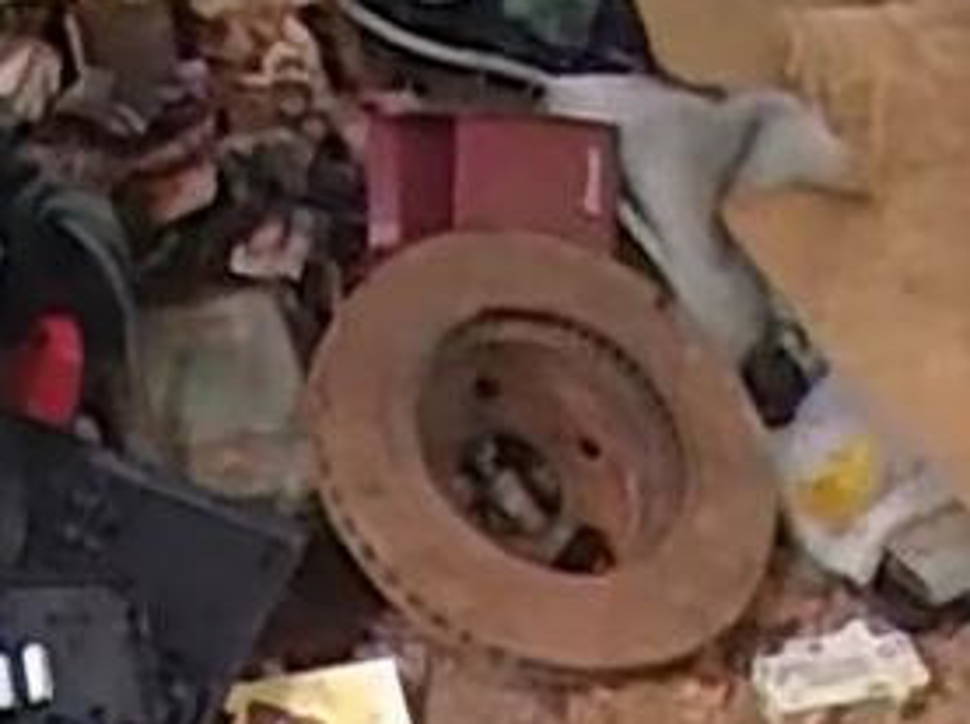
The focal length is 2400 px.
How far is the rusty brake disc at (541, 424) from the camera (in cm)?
126.2
